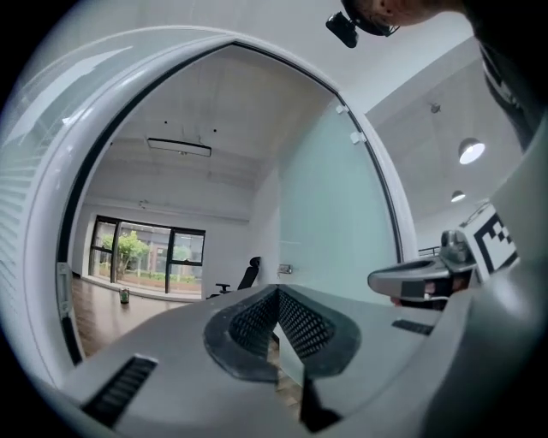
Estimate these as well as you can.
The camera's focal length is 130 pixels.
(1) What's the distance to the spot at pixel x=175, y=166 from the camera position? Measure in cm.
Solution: 298.4 cm
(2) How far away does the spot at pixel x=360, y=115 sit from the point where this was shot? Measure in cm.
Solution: 66.2 cm
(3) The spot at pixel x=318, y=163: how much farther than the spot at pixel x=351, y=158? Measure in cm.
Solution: 26.6 cm
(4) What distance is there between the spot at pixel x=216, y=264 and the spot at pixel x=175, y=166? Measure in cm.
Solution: 296.4 cm
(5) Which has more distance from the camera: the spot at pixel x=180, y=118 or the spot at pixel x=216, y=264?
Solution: the spot at pixel x=216, y=264
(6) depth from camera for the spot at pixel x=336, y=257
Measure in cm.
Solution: 70.5 cm
